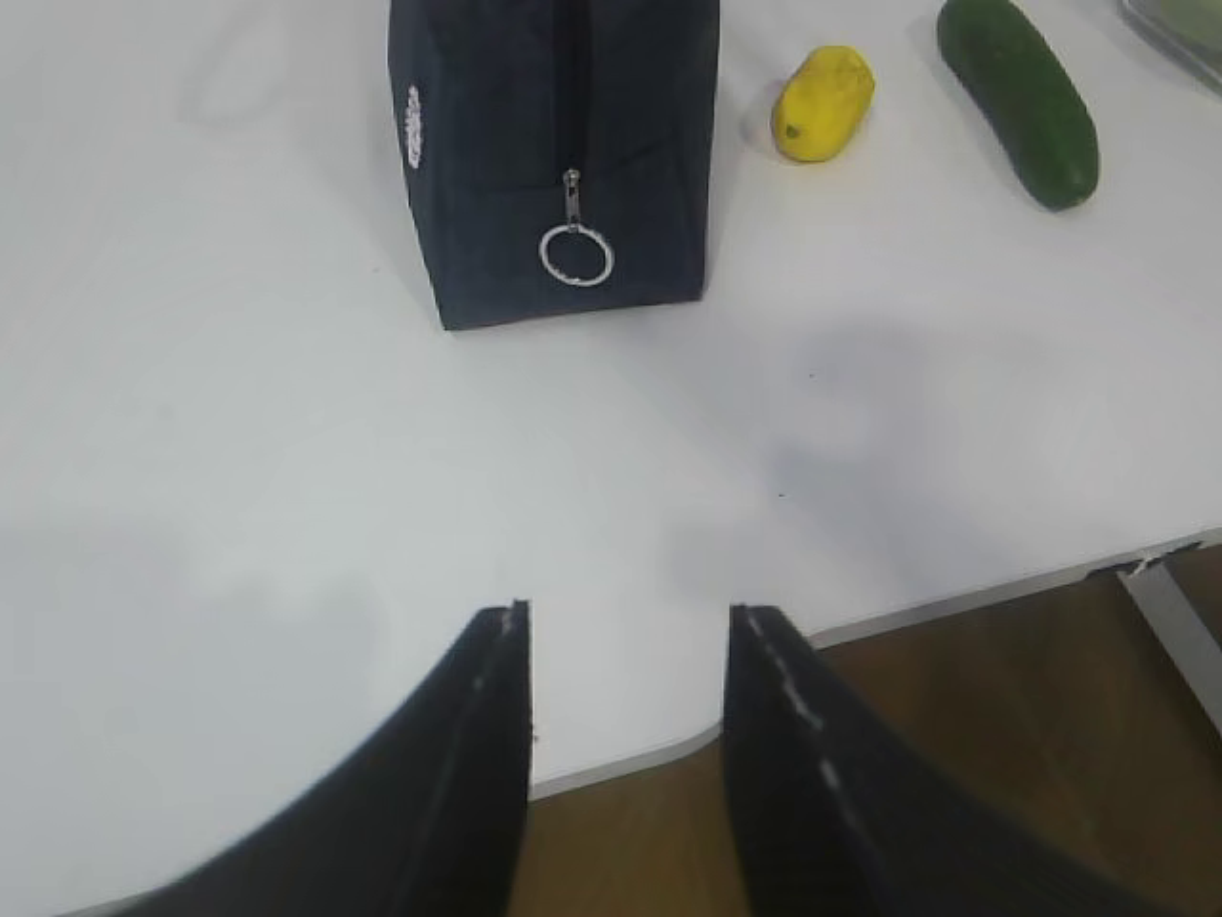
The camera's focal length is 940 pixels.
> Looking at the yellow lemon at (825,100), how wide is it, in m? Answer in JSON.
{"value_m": 0.040}
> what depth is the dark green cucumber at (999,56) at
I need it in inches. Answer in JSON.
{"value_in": 19.5}
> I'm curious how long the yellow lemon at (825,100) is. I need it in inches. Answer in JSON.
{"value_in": 2.4}
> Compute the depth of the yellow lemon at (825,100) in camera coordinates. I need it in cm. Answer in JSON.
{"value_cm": 46.8}
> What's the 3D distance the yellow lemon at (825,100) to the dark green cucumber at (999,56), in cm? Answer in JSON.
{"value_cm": 10.6}
